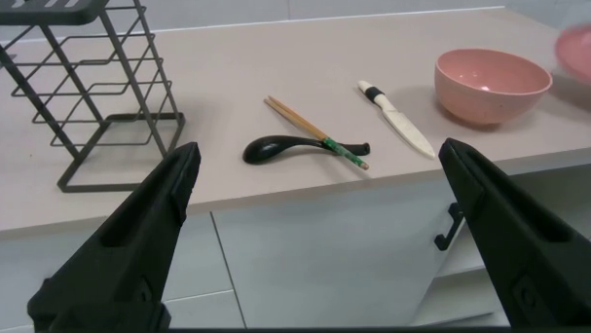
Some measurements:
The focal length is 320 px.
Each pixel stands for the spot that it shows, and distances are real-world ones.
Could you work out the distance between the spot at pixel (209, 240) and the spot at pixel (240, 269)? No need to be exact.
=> approx 3in
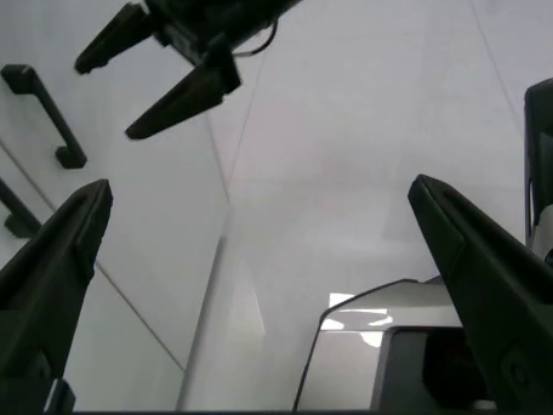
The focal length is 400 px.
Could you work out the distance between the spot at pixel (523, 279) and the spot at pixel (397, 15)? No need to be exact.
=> approx 62in
